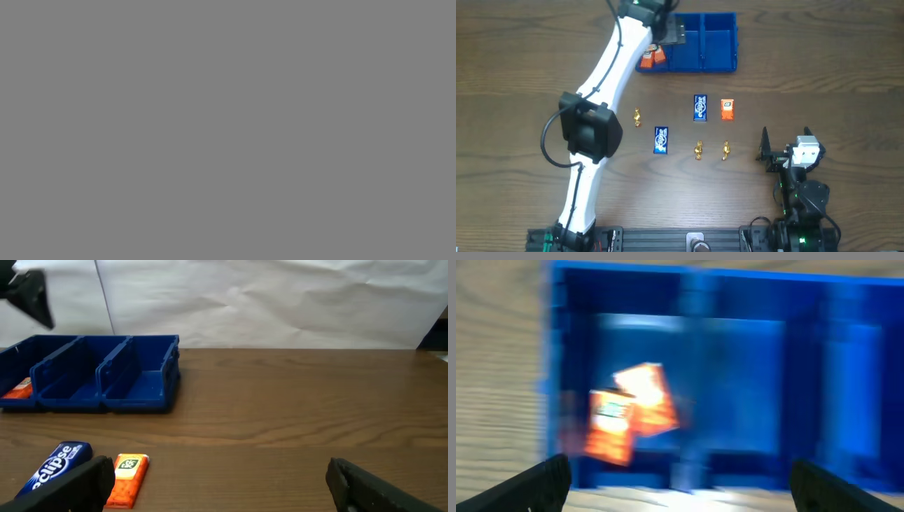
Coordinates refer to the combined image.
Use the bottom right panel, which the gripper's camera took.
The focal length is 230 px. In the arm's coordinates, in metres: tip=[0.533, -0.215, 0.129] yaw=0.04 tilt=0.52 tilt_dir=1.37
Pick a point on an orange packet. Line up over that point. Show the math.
Orange packet: at (611, 427)
Going straight down, the gripper lands at: (666, 429)
Error right in the image ≈ -0.048 m
Error up in the image ≈ 0.004 m
Image right, in the arm's axes = (cos(yaw), sin(yaw)) = (cos(0.04), sin(0.04)) = (0.999, 0.040)
Image up, in the arm's axes = (-sin(yaw), cos(yaw)) = (-0.040, 0.999)
Move = error right * image right + error up * image up = -0.048 * (0.999, 0.040) + 0.004 * (-0.040, 0.999) = (-0.048, 0.002) m
New position = tip + move = (0.533, -0.215) + (-0.048, 0.002) = (0.485, -0.213) m
Distance to move = sqrt((-0.048)^2 + 0.002^2) = 0.048 m
Lined up already (within 0.02 m)? 0.048 >= 0.02, so no
